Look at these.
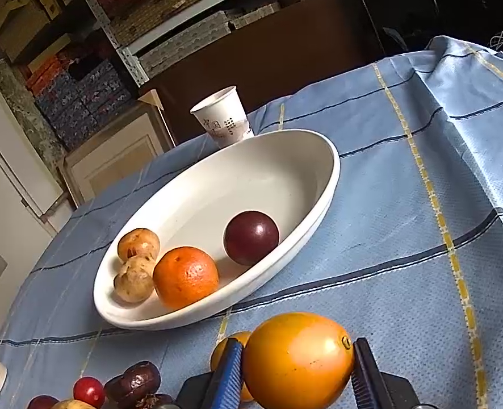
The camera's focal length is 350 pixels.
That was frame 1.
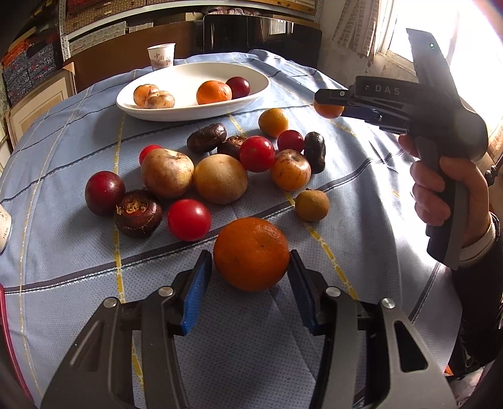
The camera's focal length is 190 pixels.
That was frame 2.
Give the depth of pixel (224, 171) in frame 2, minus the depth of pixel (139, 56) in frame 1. -3.9 ft
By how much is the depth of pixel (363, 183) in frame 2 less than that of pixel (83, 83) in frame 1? 4.2 ft
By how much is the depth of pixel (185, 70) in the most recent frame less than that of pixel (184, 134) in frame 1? 3.6 ft
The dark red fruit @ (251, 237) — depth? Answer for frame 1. ~0.8 ft
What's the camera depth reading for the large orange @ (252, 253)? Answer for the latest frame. ~0.3 ft
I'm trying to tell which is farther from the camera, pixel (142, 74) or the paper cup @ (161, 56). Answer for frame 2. pixel (142, 74)
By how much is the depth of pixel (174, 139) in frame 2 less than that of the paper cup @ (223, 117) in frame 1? 0.9 ft
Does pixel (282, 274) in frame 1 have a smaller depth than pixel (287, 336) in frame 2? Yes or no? no
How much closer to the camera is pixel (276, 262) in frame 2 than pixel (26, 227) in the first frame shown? 4.2 ft
